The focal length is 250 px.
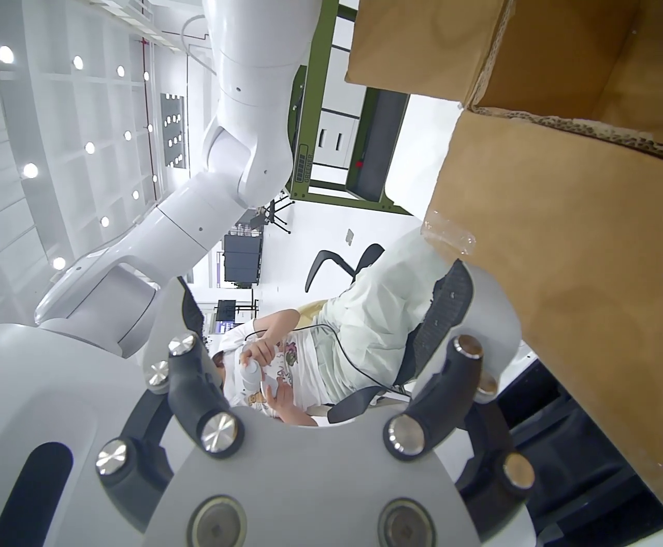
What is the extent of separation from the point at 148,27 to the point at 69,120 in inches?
104.49

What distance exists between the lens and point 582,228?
118 millimetres

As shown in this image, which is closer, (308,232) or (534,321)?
(534,321)

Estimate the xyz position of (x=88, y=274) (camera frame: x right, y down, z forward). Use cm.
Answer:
(-27.4, 1.2, 27.1)

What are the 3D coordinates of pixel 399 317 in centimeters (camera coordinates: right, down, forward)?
(18.3, 13.1, 60.2)

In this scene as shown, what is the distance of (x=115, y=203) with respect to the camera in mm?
5448

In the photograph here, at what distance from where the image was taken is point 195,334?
0.084 meters

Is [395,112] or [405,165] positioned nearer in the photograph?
[405,165]

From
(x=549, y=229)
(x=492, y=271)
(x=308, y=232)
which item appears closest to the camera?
(x=549, y=229)

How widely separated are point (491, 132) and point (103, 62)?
723.0 cm

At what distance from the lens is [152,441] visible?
6.7 cm

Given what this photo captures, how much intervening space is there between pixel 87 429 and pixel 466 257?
0.292 meters

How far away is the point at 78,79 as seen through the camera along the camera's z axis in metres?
3.867

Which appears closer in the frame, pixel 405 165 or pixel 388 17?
pixel 388 17

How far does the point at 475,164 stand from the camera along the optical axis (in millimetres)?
184

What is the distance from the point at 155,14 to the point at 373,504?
8112 mm

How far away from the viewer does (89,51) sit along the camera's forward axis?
392.7 centimetres

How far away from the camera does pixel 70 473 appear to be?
4.77 inches

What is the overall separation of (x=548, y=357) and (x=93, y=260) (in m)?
0.447

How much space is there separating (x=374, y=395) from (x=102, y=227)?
6.823m

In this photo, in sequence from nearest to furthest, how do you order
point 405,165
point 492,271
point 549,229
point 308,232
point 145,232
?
point 549,229 → point 492,271 → point 145,232 → point 405,165 → point 308,232

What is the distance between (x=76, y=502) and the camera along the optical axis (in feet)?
0.370

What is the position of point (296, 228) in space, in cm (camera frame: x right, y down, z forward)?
(-45.1, -56.1, 382.8)
